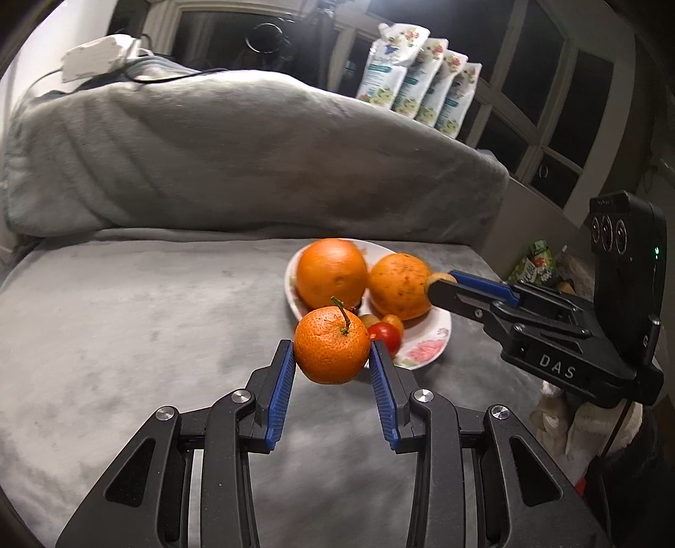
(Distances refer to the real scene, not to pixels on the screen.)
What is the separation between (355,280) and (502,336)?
0.119m

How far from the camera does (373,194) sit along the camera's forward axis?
0.341 metres

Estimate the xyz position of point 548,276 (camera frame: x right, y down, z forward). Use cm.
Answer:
(65.8, -1.0, 58.9)

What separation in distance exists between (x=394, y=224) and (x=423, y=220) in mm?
58

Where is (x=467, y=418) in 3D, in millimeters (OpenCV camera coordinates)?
(45, 46, 69)

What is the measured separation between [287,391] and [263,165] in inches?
9.40

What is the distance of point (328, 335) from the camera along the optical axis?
4.22 inches

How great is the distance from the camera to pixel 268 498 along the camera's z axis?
118 millimetres

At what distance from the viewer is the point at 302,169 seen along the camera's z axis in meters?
0.275

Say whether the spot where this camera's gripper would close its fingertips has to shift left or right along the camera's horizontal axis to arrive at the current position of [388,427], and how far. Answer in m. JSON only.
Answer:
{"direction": "right", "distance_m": 0.018}

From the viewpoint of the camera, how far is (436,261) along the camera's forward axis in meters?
0.407

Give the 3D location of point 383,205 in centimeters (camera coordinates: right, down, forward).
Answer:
(7.4, -10.8, 36.3)

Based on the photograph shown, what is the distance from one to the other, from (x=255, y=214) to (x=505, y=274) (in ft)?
2.555

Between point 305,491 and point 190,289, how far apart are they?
8.11 inches

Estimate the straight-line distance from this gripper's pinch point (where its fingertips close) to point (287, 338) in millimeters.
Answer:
104

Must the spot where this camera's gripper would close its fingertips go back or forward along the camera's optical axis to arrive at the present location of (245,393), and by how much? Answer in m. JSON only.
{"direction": "back", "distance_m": 0.050}

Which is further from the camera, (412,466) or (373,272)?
(373,272)

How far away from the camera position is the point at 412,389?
0.085m

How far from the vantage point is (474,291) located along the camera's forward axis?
14.0 centimetres

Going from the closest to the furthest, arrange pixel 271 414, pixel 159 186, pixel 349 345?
pixel 271 414 → pixel 349 345 → pixel 159 186

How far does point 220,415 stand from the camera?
6.8cm

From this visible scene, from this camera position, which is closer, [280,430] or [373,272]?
[280,430]

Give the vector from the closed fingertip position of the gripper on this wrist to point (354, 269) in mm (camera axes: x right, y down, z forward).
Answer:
(17, -43, 71)

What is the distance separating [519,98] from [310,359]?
1.928m

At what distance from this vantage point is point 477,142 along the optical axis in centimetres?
118.6

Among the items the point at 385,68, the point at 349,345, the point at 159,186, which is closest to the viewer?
the point at 349,345

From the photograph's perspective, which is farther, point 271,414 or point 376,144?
point 376,144
